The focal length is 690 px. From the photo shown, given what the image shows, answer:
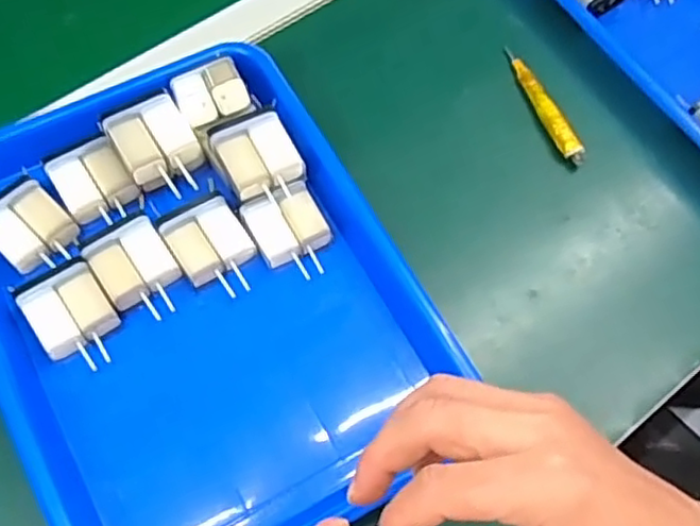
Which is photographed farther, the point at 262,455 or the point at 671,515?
the point at 262,455

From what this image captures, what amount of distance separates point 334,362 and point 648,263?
0.777 ft

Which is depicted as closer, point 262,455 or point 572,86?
point 262,455

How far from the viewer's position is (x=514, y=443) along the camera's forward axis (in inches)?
10.09

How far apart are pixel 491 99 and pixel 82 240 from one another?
0.319 metres

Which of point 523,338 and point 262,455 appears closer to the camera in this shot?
point 262,455

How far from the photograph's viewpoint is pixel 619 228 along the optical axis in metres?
0.500

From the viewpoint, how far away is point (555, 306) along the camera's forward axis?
0.472 metres

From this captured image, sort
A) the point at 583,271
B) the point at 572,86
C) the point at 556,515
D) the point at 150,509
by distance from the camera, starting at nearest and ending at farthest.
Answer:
the point at 556,515 < the point at 150,509 < the point at 583,271 < the point at 572,86

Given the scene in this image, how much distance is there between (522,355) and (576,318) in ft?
0.154

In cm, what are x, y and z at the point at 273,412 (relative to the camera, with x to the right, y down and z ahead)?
(-4.8, 9.4, 42.6)

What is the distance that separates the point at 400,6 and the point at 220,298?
29.0 cm

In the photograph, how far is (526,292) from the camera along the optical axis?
1.574 ft

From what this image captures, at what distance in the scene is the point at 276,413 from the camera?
42.6 cm

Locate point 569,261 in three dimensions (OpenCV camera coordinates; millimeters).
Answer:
(154, 0, 486)

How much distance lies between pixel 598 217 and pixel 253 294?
0.255 metres

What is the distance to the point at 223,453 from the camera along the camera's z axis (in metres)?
0.413

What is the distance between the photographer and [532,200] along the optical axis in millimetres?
507

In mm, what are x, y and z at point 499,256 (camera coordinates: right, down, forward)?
(107, -4, 495)

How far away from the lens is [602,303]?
1.550 feet

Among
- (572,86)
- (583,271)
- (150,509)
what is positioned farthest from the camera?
(572,86)

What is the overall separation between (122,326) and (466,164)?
0.903 feet

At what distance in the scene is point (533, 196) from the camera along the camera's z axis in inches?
20.01
